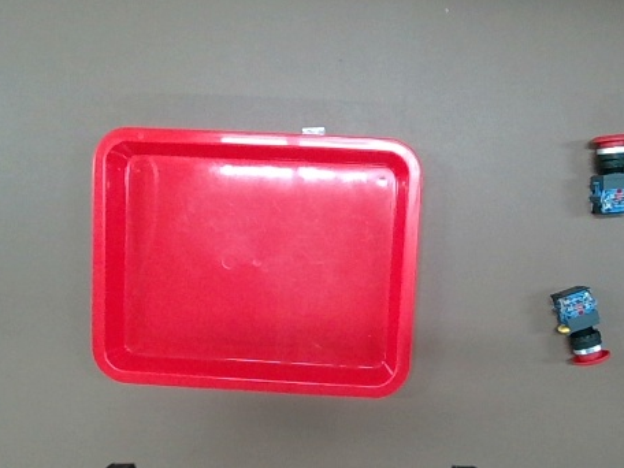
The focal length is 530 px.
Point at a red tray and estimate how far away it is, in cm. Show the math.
Location: (256, 253)
Endpoints: (93, 251), (414, 270)
Span in the image = √((414 − 93)² + (270 − 251)²) = 322 px
Physical span ≈ 32.9 cm
Depth = focal length × physical span ÷ span in the image = 530 × 32.9 ÷ 322 = 54.2 cm
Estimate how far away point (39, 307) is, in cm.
58.3
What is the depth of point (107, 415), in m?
0.592
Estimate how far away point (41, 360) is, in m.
0.588
